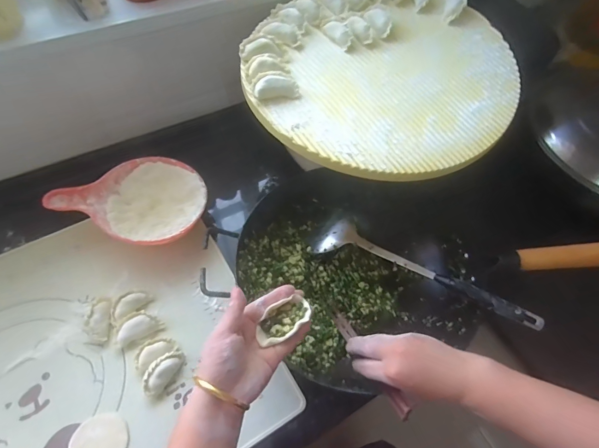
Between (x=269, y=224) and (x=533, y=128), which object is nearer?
(x=269, y=224)

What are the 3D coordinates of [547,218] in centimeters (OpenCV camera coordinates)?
(51.1, -1.1, 73.7)

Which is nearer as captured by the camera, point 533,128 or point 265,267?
point 265,267

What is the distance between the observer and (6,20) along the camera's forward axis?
0.500 m

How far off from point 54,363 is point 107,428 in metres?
0.125

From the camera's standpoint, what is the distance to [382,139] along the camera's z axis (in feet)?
1.550

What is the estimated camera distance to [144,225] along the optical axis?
1.971ft

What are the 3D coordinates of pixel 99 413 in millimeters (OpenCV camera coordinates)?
(-263, 250, 471)

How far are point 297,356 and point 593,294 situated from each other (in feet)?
2.846

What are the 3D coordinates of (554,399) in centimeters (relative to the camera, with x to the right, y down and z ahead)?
(22.7, 15.8, 31.3)

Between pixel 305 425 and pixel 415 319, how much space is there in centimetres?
22.2

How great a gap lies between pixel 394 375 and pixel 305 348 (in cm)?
15.0

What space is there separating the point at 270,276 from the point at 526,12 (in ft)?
2.156

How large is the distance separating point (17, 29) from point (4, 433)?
1.765 ft

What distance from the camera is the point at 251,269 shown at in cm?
51.3

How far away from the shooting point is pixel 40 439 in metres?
0.453

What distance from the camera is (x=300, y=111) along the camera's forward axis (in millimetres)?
494

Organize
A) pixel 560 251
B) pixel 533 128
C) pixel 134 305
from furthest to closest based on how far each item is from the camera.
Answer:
pixel 533 128, pixel 134 305, pixel 560 251

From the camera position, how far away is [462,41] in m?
0.566

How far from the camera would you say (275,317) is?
38.4cm

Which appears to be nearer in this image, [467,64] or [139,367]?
[139,367]

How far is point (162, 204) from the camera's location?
2.046 ft

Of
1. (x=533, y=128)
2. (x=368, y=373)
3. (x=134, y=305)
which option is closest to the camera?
(x=368, y=373)
